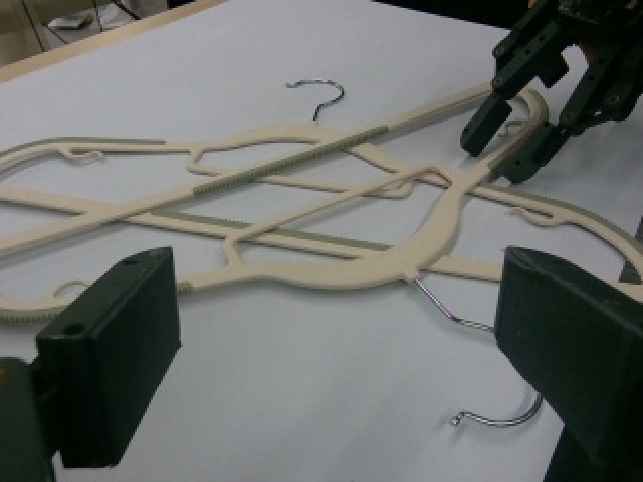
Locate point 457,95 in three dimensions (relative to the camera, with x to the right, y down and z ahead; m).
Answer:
(0.113, -0.122, 0.370)

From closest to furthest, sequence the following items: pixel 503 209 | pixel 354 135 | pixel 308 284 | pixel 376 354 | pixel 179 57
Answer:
1. pixel 376 354
2. pixel 308 284
3. pixel 503 209
4. pixel 354 135
5. pixel 179 57

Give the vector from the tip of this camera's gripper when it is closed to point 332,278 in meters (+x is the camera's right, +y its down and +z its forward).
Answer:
(0.001, 0.012, 0.115)

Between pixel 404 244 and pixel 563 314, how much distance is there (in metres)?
0.169

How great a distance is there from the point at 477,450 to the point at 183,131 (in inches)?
11.25

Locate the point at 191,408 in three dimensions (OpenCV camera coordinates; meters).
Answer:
(-0.054, 0.070, 0.180)

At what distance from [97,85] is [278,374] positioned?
13.12 inches

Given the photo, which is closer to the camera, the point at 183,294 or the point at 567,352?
the point at 567,352

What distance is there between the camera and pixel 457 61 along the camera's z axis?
0.434 metres

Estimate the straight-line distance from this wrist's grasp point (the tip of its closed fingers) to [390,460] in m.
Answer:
0.098

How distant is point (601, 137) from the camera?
34.1cm

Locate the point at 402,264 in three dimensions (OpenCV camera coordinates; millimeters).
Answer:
(44, 12, 238)

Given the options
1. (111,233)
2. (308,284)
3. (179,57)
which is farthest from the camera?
(179,57)

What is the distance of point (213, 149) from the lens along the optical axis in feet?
1.037

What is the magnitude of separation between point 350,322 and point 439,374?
0.046 metres

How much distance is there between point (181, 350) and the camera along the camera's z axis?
199mm

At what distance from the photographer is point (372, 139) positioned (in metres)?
0.330

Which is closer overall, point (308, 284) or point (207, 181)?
point (308, 284)

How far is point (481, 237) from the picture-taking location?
25.8 cm

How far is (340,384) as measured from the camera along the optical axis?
7.50 inches

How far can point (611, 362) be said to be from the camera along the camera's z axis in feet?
0.229

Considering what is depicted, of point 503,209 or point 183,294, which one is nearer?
point 183,294

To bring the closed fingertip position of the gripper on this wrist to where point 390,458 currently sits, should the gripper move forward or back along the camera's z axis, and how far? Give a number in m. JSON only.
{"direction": "forward", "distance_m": 0.056}

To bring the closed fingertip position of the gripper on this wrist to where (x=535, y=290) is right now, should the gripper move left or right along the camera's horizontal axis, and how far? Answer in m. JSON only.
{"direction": "right", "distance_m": 0.038}

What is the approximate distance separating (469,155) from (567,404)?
0.862 feet

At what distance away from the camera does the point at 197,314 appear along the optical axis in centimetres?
21.4

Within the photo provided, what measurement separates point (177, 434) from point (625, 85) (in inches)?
11.38
